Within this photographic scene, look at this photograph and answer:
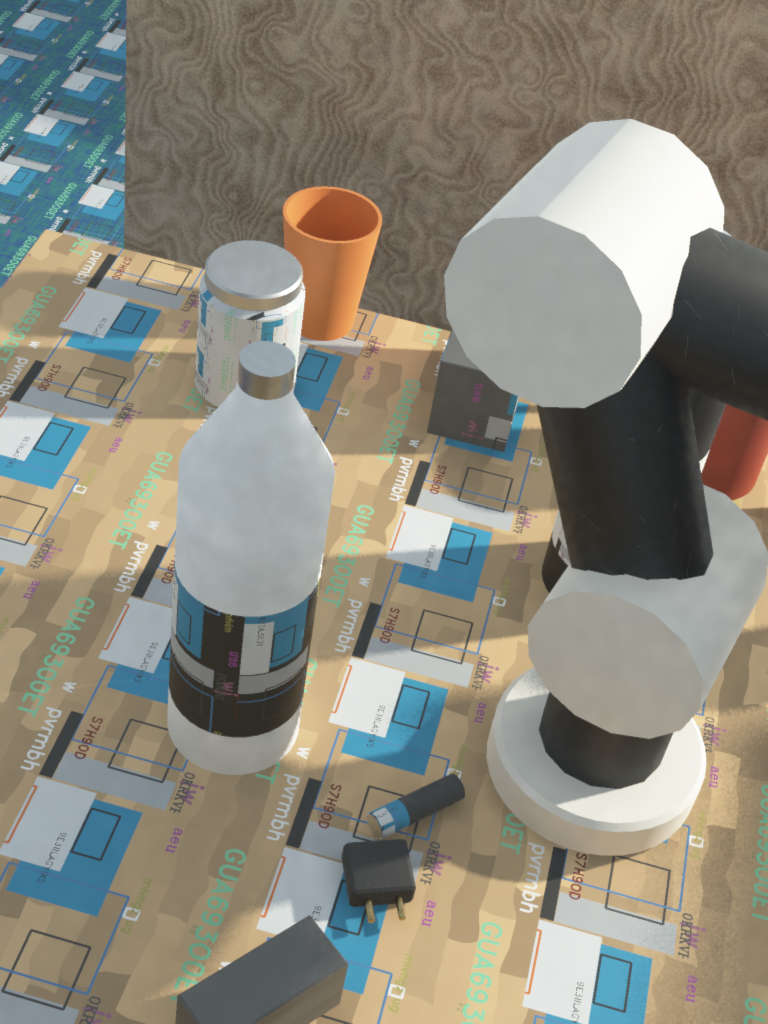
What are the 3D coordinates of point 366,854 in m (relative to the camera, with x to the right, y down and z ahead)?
(-0.011, 0.211, 0.943)

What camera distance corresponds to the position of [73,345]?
1.28 metres

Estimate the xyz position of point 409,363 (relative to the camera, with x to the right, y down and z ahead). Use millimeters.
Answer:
(22, -128, 1323)

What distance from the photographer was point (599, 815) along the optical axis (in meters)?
0.97

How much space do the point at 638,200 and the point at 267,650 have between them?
1.128ft

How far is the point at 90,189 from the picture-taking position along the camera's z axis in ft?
9.72

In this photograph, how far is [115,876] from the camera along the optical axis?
0.93m

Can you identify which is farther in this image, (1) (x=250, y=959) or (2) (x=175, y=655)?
(2) (x=175, y=655)

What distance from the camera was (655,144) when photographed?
2.596ft

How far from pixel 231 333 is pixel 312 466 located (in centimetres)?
37.0

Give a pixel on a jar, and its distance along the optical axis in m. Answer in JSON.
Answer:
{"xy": [245, 310], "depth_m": 1.174}

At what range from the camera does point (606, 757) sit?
960mm

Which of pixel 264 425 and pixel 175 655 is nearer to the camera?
pixel 264 425

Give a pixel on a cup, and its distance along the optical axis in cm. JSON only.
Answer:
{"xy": [328, 259], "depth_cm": 125.8}

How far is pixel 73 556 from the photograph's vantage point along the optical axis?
1113 millimetres

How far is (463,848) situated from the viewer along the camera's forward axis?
38.45 inches

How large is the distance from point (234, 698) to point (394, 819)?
0.424ft

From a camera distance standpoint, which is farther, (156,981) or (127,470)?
(127,470)

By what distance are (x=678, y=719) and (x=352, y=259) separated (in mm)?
541
